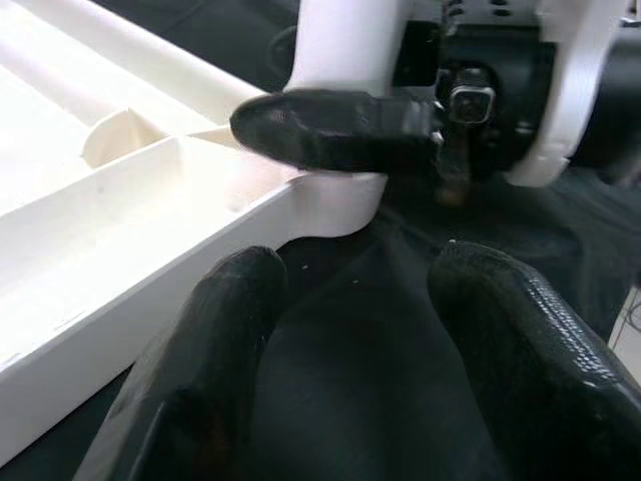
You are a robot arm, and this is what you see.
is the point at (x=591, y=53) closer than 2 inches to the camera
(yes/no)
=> no
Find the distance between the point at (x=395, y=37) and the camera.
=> about 4.9 inches
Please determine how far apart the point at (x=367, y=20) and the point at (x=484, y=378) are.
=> about 4.0 inches
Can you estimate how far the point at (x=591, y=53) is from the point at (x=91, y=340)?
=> about 5.9 inches
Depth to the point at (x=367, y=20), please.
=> about 4.7 inches
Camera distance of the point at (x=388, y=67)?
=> about 5.1 inches
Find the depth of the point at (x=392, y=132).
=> about 4.4 inches
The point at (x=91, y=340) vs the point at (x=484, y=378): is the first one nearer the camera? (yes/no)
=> no
